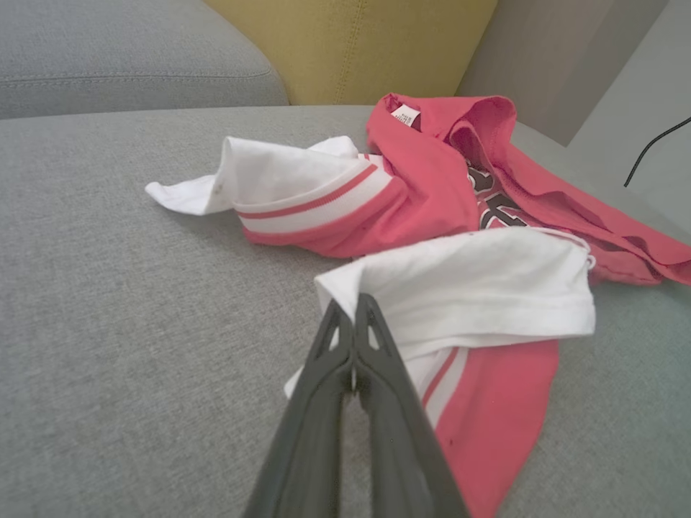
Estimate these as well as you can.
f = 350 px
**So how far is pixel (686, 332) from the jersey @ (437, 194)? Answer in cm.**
23.3 centimeters

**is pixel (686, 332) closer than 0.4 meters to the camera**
Yep

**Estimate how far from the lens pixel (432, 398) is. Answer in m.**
0.121 meters

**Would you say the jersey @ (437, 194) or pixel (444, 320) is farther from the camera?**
The jersey @ (437, 194)

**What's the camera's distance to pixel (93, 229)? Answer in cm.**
16.1 centimeters

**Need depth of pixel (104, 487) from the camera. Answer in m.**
0.097 meters

